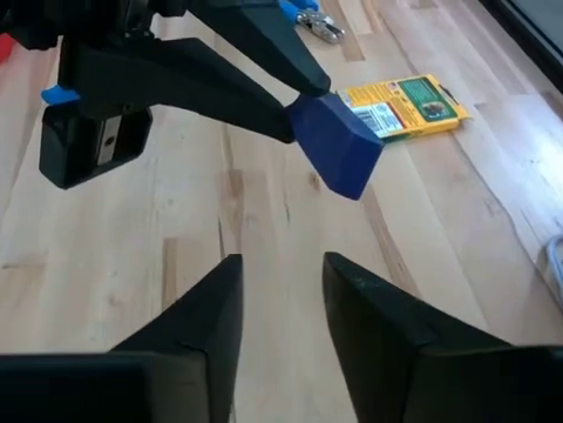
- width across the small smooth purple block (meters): 0.02
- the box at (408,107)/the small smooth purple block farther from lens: box
